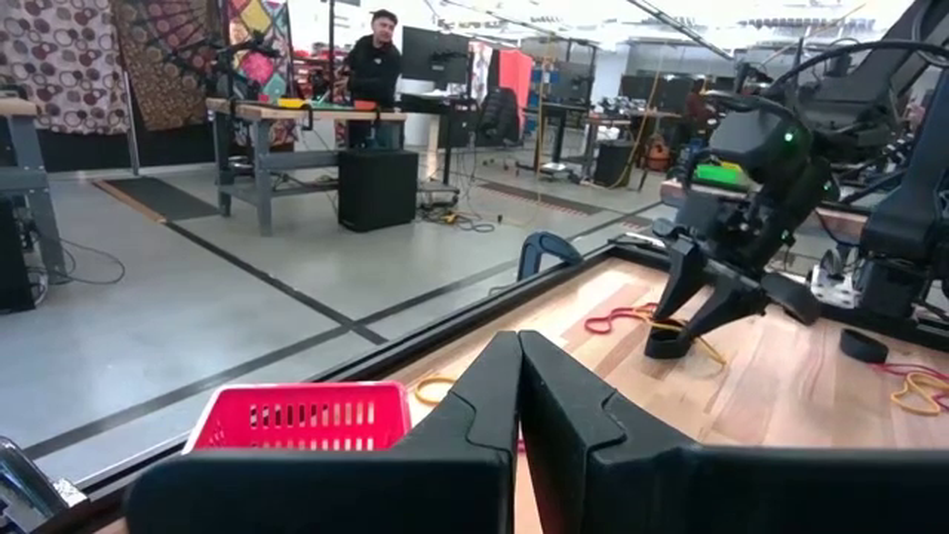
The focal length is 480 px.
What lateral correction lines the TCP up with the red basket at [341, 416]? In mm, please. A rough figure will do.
left: 94 mm

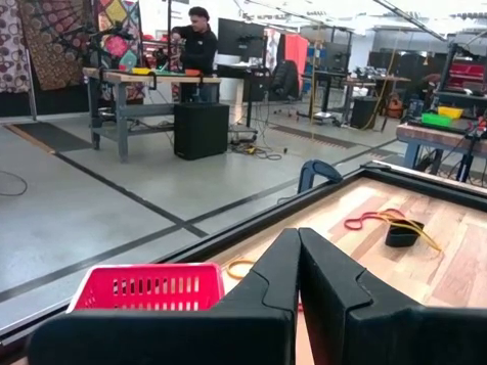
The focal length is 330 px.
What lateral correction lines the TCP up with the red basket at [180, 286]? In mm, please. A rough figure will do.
left: 91 mm

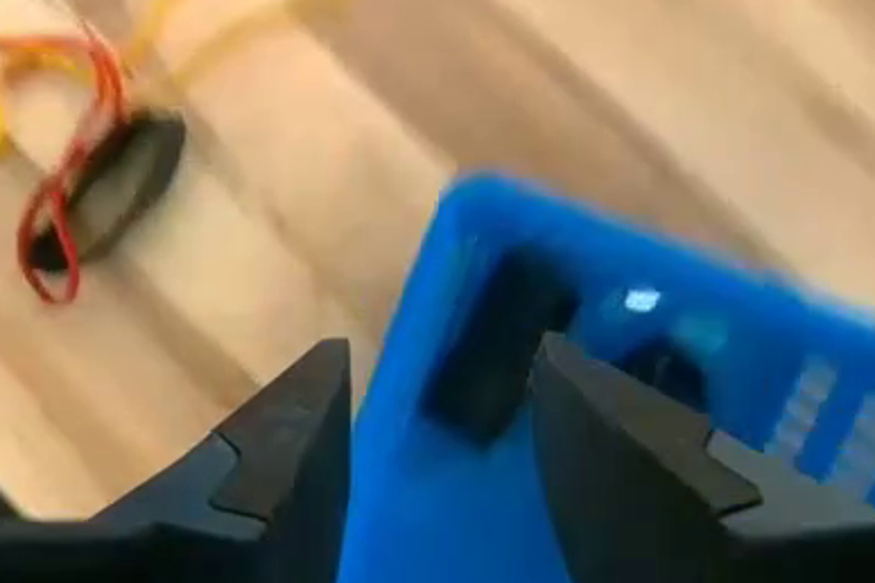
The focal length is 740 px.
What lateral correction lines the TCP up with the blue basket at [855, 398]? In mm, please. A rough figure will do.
right: 99 mm

